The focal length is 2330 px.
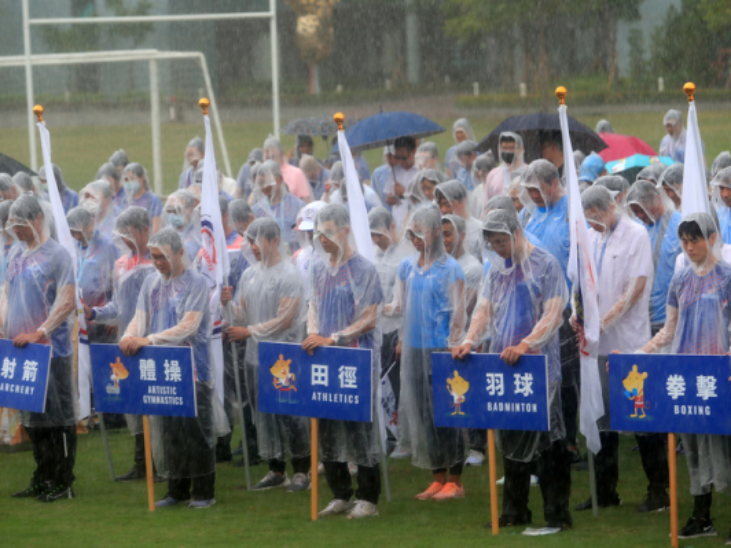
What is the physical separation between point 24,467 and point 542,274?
6.34 metres

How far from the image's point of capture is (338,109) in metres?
71.9

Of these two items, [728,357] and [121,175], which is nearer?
[728,357]

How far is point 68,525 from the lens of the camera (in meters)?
14.7

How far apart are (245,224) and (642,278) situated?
14.7ft

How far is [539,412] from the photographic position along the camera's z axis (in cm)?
1285

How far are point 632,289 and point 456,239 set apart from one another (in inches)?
63.9

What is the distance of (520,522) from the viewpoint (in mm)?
13714

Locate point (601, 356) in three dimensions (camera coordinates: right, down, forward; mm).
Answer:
(1486, 520, 14708)

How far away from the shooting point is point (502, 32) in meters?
72.9

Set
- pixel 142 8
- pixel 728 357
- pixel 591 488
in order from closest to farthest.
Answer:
pixel 728 357 < pixel 591 488 < pixel 142 8

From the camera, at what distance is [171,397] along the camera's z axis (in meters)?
14.6

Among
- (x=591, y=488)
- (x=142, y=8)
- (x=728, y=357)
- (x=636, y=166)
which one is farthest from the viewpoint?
(x=142, y=8)

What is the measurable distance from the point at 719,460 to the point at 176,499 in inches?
177

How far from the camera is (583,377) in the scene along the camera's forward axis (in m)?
13.7

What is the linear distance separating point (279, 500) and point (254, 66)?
206 ft

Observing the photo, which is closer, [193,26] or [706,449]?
[706,449]

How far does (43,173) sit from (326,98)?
48.4m

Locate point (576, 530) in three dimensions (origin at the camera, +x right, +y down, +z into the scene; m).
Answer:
(1.22, 1.48, 13.46)

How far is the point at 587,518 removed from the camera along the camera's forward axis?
555 inches

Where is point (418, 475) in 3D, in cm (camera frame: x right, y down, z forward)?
(38, 146, 1686)

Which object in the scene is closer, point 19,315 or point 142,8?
point 19,315

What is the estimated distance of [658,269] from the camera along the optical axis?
51.3ft
